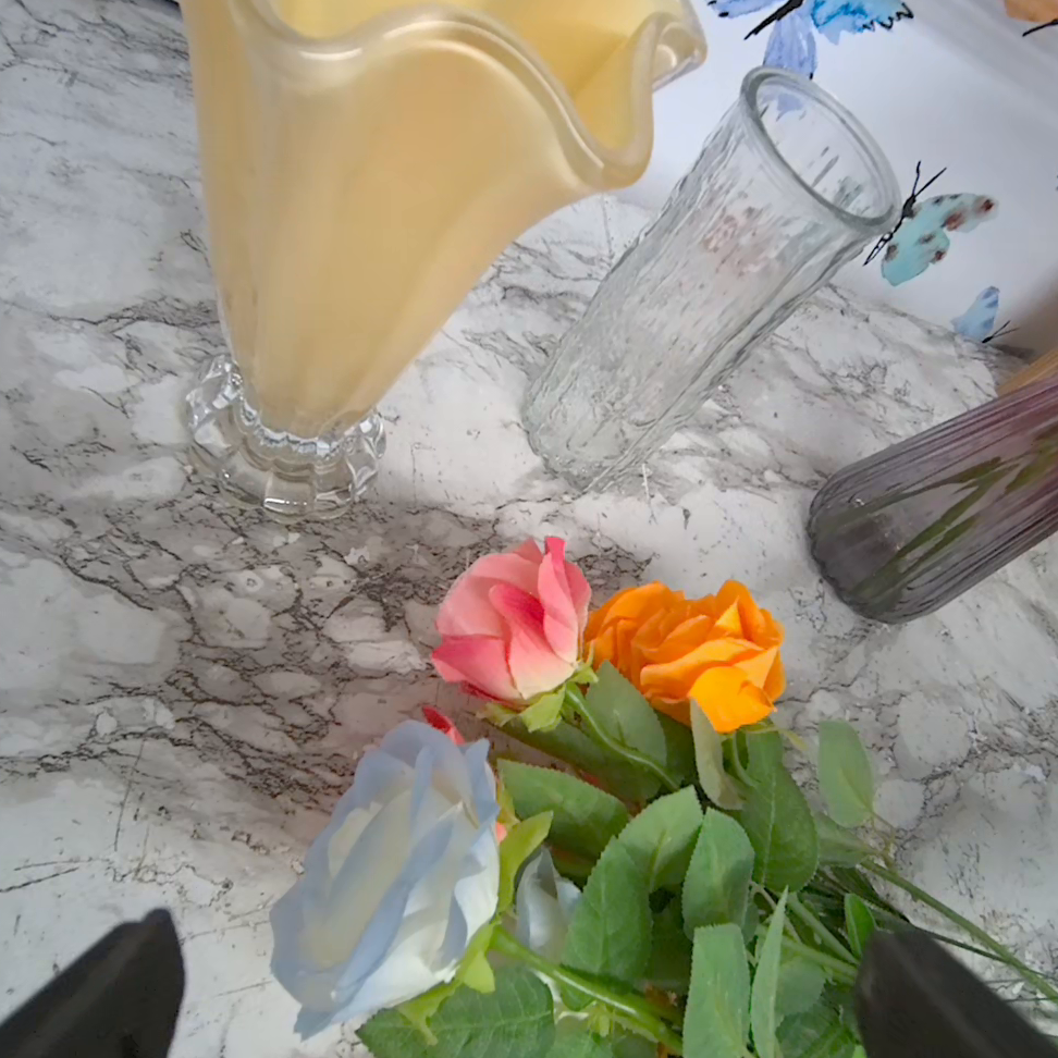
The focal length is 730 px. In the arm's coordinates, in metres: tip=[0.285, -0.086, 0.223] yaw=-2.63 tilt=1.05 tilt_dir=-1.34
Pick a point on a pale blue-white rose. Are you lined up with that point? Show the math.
Pale blue-white rose: pixel (393, 894)
Spot straight below the gripper: (331, 974)
Offset right in the picture ≈ 0.012 m
Offset up in the picture ≈ 0.016 m
Picture right, in the arm's axes = (cos(yaw), sin(yaw)) = (cos(-2.63), sin(-2.63)) = (-0.872, -0.490)
Picture up, in the arm's axes = (-sin(yaw), cos(yaw)) = (0.490, -0.872)
Move = offset right · picture right + offset up · picture up = 0.012 · (-0.872, -0.490) + 0.016 · (0.490, -0.872) = (-0.003, -0.020) m
New position = tip + move = (0.285, -0.086) + (-0.003, -0.020) = (0.282, -0.106) m
Length of the move = √((-0.003)² + (-0.020)²) = 0.02022 m
Lined up (within 0.02 m)? 0.02022 ≥ 0.02, so no
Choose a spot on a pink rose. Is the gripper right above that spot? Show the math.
Pink rose: pixel (517, 603)
Spot straight below the gripper: (331, 974)
Offset right in the picture ≈ 0.058 m
Offset up in the picture ≈ 0.109 m
Picture right, in the arm's axes = (cos(yaw), sin(yaw)) = (cos(-2.63), sin(-2.63)) = (-0.872, -0.490)
Picture up, in the arm's axes = (-sin(yaw), cos(yaw)) = (0.490, -0.872)
Move = offset right · picture right + offset up · picture up = 0.058 · (-0.872, -0.490) + 0.109 · (0.490, -0.872) = (0.003, -0.123) m
New position = tip + move = (0.285, -0.086) + (0.003, -0.123) = (0.288, -0.209) m
Length of the move = √(0.003² + (-0.123)²) = 0.123 m
Lined up (within 0.02 m)? 0.123 ≥ 0.02, so no
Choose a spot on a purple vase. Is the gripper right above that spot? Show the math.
Purple vase: pixel (931, 513)
Spot straight below the gripper: (331, 974)
Offset right in the picture ≈ 0.313 m
Offset up in the picture ≈ 0.213 m
Picture right, in the arm's axes = (cos(yaw), sin(yaw)) = (cos(-2.63), sin(-2.63)) = (-0.872, -0.490)
Picture up, in the arm's axes = (-sin(yaw), cos(yaw)) = (0.490, -0.872)
Move = offset right · picture right + offset up · picture up = 0.313 · (-0.872, -0.490) + 0.213 · (0.490, -0.872) = (-0.169, -0.339) m
New position = tip + move = (0.285, -0.086) + (-0.169, -0.339) = (0.116, -0.425) m
Length of the move = √((-0.169)² + (-0.339)²) = 0.379 m
Lined up (within 0.02 m)? 0.379 ≥ 0.02, so no
